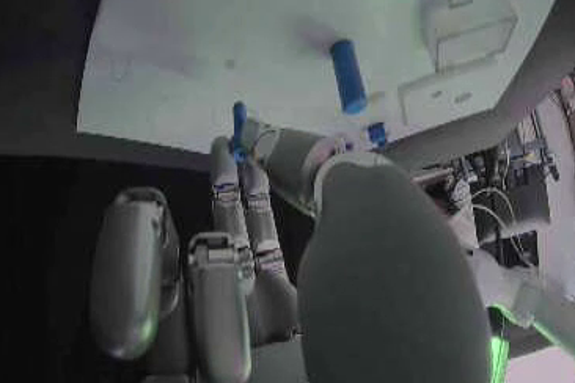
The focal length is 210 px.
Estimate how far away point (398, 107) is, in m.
0.229
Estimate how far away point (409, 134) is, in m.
0.326
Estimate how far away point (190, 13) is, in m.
0.082
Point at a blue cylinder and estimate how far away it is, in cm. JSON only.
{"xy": [344, 58], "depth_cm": 11.8}
